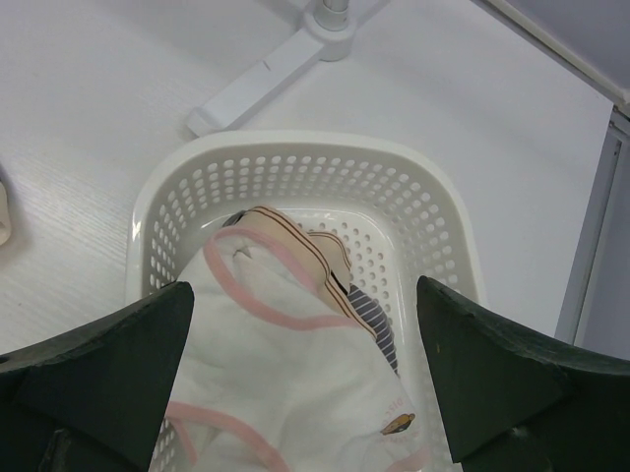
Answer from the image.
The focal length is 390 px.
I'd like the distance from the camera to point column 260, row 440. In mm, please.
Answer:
approx. 209 mm
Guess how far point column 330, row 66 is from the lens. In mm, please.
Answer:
approx. 402 mm
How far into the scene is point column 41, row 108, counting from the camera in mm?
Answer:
approx. 315 mm
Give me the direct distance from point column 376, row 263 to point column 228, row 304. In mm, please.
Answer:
approx. 177 mm
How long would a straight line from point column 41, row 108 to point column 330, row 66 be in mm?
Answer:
approx. 265 mm
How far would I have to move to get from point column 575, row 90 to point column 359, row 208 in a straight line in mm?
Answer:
approx. 365 mm
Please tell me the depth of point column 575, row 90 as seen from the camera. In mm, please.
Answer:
approx. 499 mm
